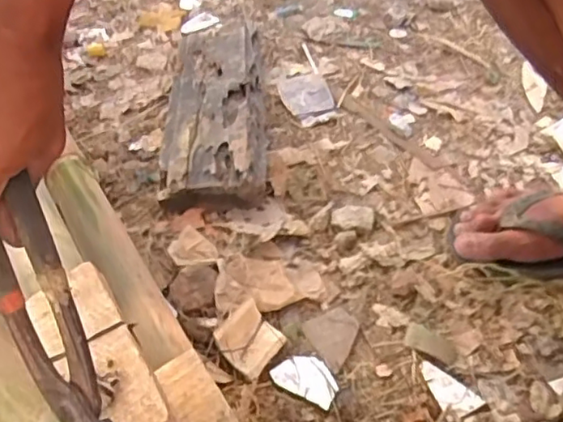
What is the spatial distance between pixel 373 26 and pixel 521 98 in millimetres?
292

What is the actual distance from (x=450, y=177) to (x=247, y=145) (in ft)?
0.857

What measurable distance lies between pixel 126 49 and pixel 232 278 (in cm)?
56.3

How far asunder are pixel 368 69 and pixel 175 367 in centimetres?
61.9

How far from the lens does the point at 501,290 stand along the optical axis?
652mm

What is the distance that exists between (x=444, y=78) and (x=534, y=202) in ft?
1.033

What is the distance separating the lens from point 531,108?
2.893 ft

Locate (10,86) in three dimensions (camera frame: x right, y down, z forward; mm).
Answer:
(-140, -64, 288)

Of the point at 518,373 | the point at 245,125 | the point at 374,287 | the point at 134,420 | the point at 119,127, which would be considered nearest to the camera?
the point at 134,420

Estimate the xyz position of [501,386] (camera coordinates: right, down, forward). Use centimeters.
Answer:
(19.0, 15.0, 58.3)

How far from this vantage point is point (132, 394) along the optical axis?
14.79 inches

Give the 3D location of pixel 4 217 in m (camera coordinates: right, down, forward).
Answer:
(-0.157, 0.004, 0.326)

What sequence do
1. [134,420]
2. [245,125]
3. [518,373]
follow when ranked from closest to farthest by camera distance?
[134,420] < [518,373] < [245,125]

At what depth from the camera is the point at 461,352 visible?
60.7cm

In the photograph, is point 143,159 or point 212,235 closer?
point 212,235

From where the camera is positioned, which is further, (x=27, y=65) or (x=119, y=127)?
(x=119, y=127)

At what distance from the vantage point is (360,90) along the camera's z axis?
2.999 ft

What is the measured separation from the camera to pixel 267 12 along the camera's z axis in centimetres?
110.8

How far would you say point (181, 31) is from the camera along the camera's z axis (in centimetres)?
104.1

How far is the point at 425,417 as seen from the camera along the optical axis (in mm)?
563

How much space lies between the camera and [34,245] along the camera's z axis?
30.9 centimetres

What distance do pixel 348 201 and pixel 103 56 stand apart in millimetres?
525

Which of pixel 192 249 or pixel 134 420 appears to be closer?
pixel 134 420
